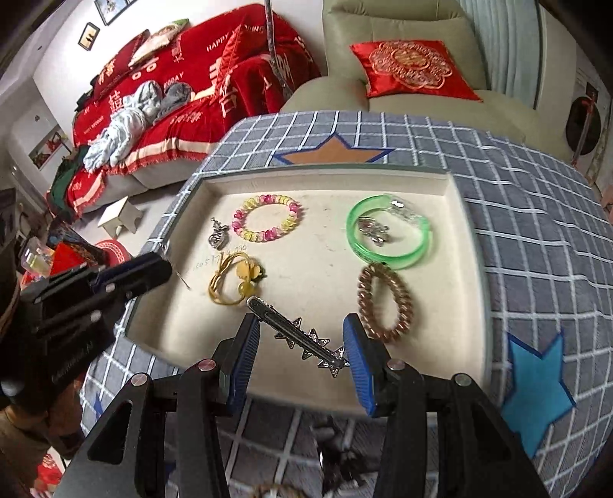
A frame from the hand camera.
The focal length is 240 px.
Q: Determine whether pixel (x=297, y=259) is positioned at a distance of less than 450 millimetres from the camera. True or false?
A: True.
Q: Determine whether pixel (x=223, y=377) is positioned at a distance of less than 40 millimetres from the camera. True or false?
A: False.
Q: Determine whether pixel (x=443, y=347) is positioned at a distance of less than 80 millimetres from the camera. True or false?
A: False.
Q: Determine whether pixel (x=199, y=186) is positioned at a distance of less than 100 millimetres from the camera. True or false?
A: False.
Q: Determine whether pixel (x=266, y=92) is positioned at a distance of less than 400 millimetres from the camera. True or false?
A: False.
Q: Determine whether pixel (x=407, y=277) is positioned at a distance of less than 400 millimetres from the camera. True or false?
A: True.
